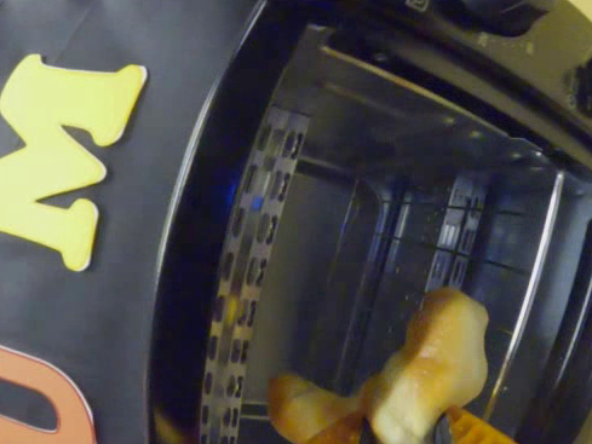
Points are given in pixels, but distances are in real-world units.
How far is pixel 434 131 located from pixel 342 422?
5.47 inches

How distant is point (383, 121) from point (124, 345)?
1.924 ft

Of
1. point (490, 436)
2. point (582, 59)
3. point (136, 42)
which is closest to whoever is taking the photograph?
point (490, 436)

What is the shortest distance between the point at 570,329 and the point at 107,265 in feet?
1.99

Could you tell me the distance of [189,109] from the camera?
57.4cm

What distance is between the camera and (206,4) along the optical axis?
561mm

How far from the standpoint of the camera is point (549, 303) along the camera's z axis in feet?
0.50

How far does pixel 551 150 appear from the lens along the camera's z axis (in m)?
0.13

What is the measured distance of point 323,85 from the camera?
0.14 meters

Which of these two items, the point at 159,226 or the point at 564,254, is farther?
the point at 159,226

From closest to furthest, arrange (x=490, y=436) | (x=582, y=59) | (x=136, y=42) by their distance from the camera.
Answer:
(x=490, y=436) → (x=582, y=59) → (x=136, y=42)

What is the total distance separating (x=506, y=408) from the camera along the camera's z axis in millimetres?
152

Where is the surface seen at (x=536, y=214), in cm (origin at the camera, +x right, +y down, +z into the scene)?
(12.0, -0.7, 16.8)

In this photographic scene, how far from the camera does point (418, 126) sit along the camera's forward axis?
6.18 inches

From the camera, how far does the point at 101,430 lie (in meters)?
0.53

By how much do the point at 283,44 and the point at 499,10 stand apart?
0.209 ft

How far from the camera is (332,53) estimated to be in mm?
105

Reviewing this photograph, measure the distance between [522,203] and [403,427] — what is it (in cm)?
14.5

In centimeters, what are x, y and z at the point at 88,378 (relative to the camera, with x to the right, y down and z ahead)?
(-38.3, 27.9, 54.9)

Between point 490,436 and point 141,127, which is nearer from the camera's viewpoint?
point 490,436

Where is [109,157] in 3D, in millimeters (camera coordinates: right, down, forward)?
(-305, -120, 558)
